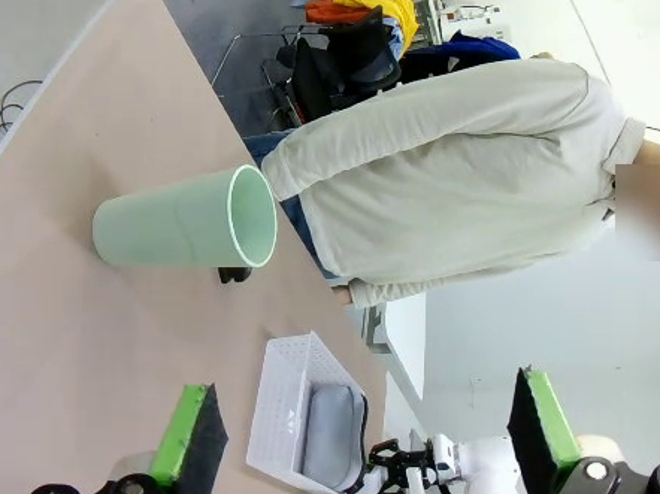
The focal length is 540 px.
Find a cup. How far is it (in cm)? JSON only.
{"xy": [182, 218], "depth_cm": 43.1}
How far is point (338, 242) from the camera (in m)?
1.06
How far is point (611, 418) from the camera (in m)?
2.96
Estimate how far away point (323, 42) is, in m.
3.06
